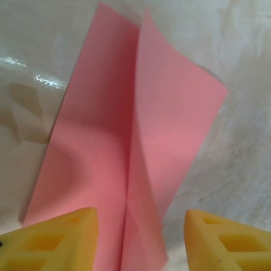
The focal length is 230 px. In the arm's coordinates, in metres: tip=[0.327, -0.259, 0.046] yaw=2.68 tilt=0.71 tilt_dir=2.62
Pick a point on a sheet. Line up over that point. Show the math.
Sheet: at (102, 139)
Going straight down, the gripper lands at: (100, 180)
Gap right in the picture ≈ 0.004 m
Gap up in the picture ≈ 0.022 m
Picture right, in the arm's axes = (cos(yaw), sin(yaw)) = (cos(2.68), sin(2.68)) = (-0.895, 0.445)
Picture up, in the arm's axes = (-sin(yaw), cos(yaw)) = (-0.445, -0.895)
Move = gap right × picture right + gap up × picture up = 0.004 × (-0.895, 0.445) + 0.022 × (-0.445, -0.895) = (-0.013, -0.018) m
New position = tip + move = (0.327, -0.259) + (-0.013, -0.018) = (0.314, -0.277) m
Distance to move = √((-0.013)² + (-0.018)²) = 0.022 m
Lined up before the move (within 0.02 m)? 0.022 ≥ 0.02, so no
